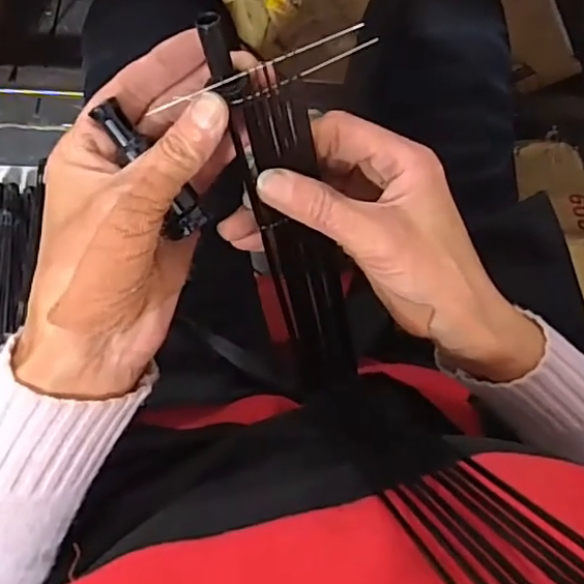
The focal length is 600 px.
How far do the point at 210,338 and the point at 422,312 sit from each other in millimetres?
188

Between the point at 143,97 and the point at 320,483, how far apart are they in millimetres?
191

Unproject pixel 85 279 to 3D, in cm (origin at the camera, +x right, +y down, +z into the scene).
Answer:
(-7.8, -0.7, 24.0)

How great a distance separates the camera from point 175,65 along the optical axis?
25.6 cm

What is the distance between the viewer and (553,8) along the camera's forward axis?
95.9 cm

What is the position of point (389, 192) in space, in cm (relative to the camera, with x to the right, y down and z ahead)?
(4.6, -4.8, 27.8)

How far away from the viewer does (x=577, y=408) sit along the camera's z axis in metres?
0.316

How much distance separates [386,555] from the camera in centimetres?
24.1

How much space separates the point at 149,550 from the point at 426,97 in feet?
0.973

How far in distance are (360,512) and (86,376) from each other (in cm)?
12.2

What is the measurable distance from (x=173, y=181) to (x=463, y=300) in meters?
0.139

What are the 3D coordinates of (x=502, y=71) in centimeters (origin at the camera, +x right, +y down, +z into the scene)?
(14.3, -14.8, 38.0)

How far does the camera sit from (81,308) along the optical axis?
0.242 metres

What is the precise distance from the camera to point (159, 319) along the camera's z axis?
0.270 m

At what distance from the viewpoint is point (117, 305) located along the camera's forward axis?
0.811 feet

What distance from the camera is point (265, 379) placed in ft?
1.406

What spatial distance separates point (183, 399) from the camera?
1.406 feet
